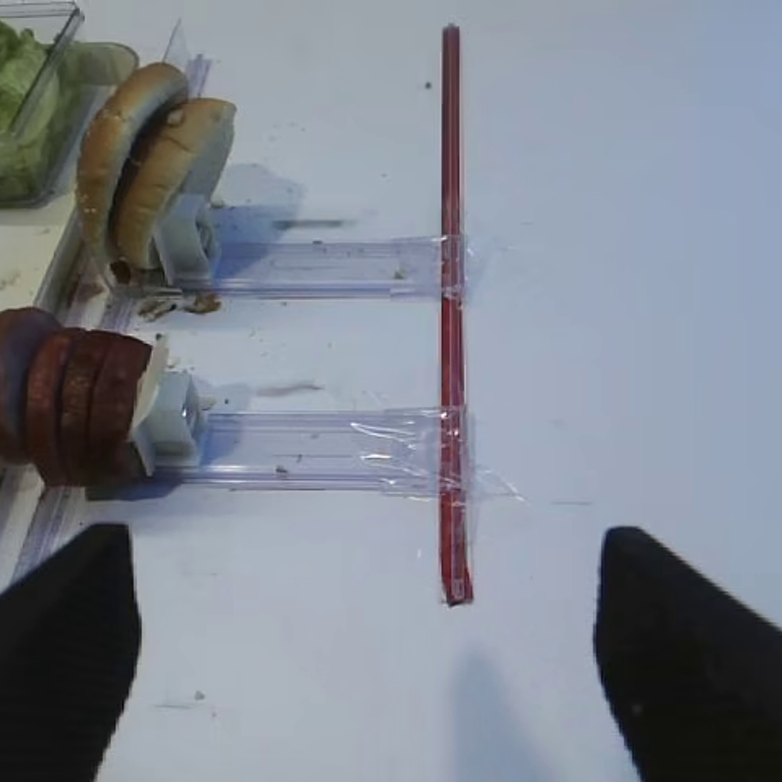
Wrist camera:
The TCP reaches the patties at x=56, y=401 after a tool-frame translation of 10.5 centimeters to the left, 3.7 centimeters down and 15.0 centimeters forward.
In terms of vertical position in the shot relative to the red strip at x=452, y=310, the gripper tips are further down.
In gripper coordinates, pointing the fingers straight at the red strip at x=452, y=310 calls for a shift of 3.9 centimeters to the right and 3.4 centimeters down.
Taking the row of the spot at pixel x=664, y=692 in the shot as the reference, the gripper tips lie above it.
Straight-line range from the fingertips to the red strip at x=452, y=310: 24.7 centimeters.
